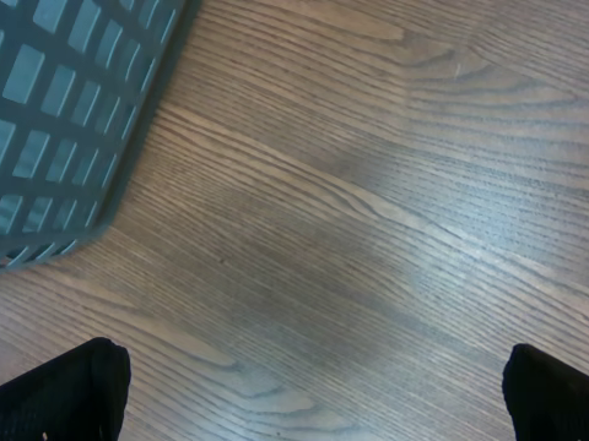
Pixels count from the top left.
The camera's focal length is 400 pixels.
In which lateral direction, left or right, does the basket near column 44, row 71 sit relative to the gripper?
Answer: My answer: left.
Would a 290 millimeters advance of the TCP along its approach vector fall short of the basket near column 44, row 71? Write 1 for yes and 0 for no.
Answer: 0
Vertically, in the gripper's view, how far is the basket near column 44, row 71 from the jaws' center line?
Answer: It's 53 millimeters up.
